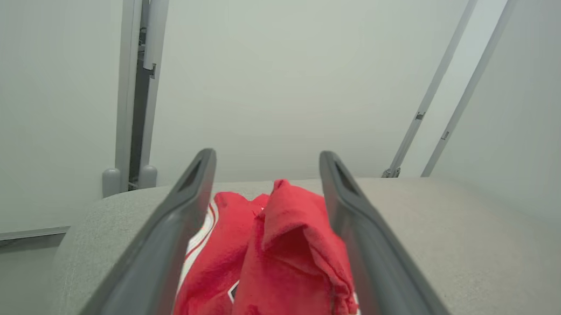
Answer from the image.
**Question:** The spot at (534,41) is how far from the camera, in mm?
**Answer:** 829 millimeters

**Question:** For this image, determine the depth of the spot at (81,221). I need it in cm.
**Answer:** 33.5 centimeters

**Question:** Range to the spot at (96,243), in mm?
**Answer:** 301 millimeters

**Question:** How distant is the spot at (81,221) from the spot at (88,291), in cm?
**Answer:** 12.3 centimeters

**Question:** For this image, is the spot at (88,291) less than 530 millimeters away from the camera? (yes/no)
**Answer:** yes

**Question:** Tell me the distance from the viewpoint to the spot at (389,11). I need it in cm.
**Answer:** 80.7 centimeters

